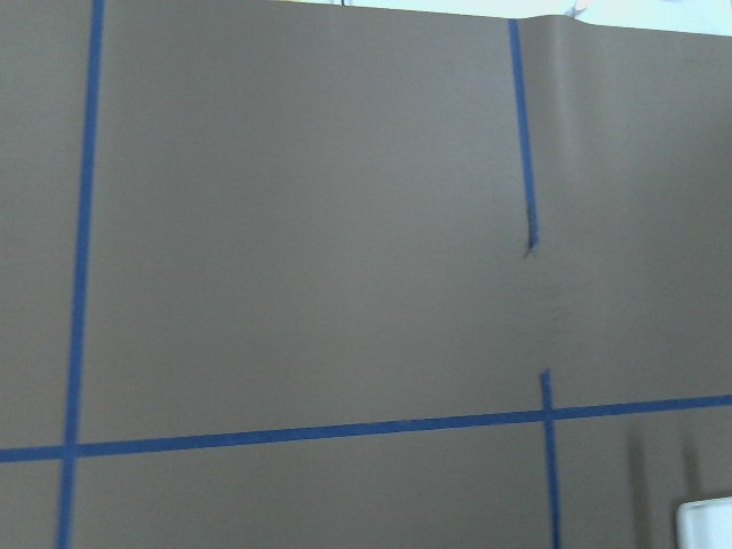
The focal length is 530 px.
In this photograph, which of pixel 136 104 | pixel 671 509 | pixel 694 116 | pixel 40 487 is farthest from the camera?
pixel 694 116

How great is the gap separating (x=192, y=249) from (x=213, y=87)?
0.150m

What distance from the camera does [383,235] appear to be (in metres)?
0.486

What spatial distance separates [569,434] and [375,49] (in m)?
0.406

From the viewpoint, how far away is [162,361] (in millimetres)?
431

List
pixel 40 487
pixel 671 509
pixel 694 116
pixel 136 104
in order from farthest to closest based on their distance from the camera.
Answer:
1. pixel 694 116
2. pixel 671 509
3. pixel 136 104
4. pixel 40 487

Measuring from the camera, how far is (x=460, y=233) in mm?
501

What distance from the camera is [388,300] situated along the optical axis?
1.563ft

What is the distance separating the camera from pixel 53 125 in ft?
1.460

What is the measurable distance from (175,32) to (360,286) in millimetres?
284

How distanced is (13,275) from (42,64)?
0.183m

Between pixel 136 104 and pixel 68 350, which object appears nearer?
pixel 68 350

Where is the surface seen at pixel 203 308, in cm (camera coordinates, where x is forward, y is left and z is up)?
(44.4, 13.6, -2.5)

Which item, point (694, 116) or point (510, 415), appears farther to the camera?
point (694, 116)

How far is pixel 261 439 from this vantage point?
1.432ft

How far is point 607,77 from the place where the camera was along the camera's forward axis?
0.563 meters

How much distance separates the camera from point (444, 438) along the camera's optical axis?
466 millimetres

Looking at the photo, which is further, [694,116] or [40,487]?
[694,116]

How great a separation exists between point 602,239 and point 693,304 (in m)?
0.117

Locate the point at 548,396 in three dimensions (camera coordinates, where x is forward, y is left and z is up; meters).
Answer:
(0.492, -0.168, -0.110)

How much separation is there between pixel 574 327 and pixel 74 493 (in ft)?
1.473

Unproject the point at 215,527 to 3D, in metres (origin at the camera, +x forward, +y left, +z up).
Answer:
(0.419, 0.119, -0.197)

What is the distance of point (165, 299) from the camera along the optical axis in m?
0.439
